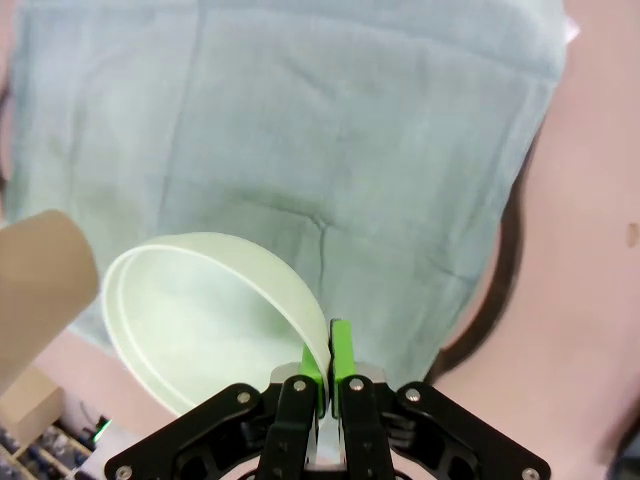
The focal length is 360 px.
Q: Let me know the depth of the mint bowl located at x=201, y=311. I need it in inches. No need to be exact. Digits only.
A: 6
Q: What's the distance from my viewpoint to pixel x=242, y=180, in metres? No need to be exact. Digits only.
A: 0.21
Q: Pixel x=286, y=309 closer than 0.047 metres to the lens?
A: no
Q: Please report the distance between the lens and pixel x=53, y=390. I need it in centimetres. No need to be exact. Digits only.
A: 183
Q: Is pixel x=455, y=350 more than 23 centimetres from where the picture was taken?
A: no
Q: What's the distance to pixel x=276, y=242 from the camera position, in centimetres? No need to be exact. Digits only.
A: 21
